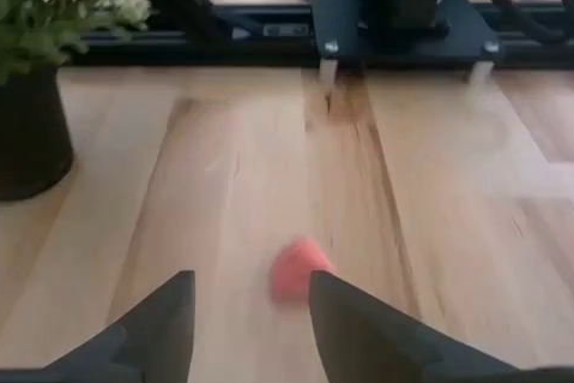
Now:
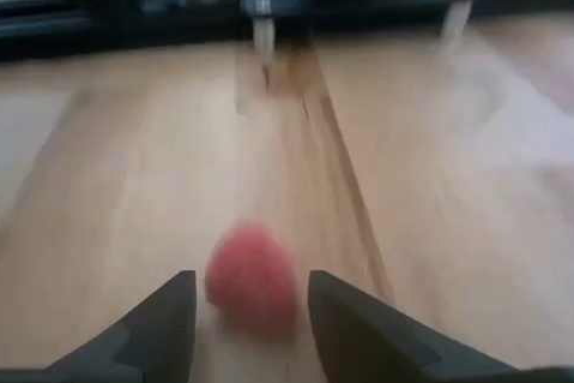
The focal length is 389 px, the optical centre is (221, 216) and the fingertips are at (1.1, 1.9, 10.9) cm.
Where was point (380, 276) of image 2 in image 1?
[407, 272]
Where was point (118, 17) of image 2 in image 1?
[211, 41]
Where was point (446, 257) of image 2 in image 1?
[452, 259]
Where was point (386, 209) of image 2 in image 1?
[413, 220]
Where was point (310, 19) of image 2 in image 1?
[365, 58]
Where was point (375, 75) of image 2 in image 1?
[413, 111]
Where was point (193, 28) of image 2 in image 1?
[270, 54]
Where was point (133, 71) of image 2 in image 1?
[222, 86]
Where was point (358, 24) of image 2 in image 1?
[403, 66]
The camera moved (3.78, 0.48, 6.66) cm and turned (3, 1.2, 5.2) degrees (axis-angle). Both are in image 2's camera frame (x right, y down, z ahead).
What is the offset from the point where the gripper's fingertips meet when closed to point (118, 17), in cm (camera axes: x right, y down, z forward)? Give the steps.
In image 1: (211, 41)
Lens distortion: small
With the camera's turn undone = (211, 41) rotated by (-3, -1.2, -5.2) degrees = (189, 67)
Shift in x = 189 − 118 = 71 px
Pixels from centre = 189 − 221 = -32 px
Depth = (focal length × move right − pixels from centre × move ahead) / shift = (389 × 3.78 − (-32) × 6.66) / 71 = (1470.42 − (-213.12)) / 71 = 1683.54 / 71 = 23.7 cm
Right of the camera = (x − centre x) × depth / focal length = (118 − 221) × 23.7 / 389 = -6.3 cm
Down from the camera = (y − centre y) × depth / focal length = (17 − 216) × 23.7 / 389 = -12.1 cm
From the fingertips = (right, down, depth) − fingertips = (-6.3, -12.1, 23.7) − (1.1, 1.9, 10.9) = (-7.4, -14.0, 12.8) cm
Between the fingers? no
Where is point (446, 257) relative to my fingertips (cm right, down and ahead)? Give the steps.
In image 1: (452, 259)
Lens distortion: small
With the camera's turn undone = (452, 259) rotated by (-3, -1.2, -5.2) degrees = (446, 258)
Shift in y = 258 − 257 = 1 px, too small to triangulate
Depth by eye ≈ 12.2 cm
Right of the camera = (x − centre x) × depth / focal length = (446 − 221) × 12.2 / 389 = 7.1 cm
Down from the camera = (y − centre y) × depth / focal length = (257 − 216) × 12.2 / 389 = 1.3 cm
From the fingertips = (right, down, depth) − fingertips = (7.1, 1.3, 12.2) − (1.1, 1.9, 10.9) = (6.0, -0.6, 1.3) cm
Between the fingers? no
